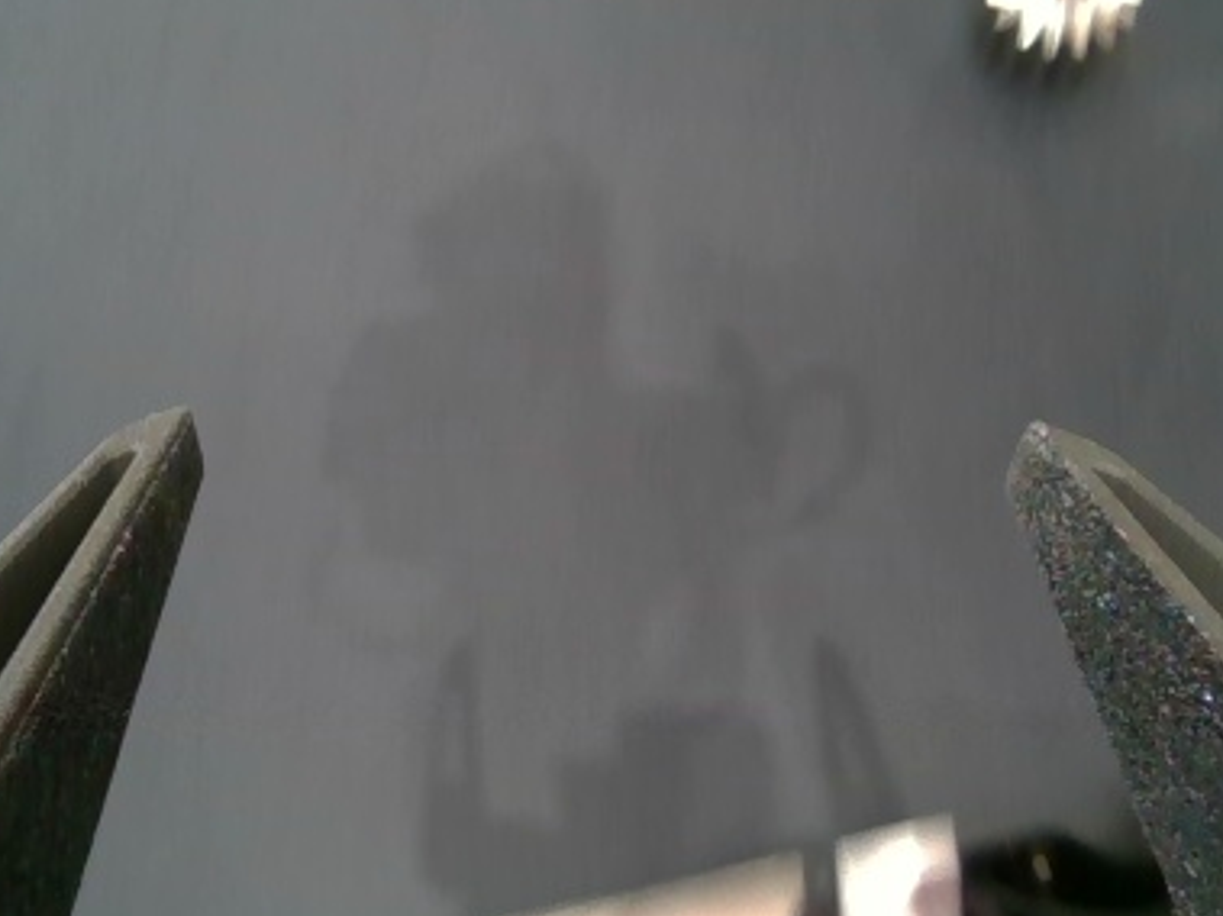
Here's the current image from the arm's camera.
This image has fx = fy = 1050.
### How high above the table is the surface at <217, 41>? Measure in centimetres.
0.0

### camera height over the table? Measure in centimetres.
31.3

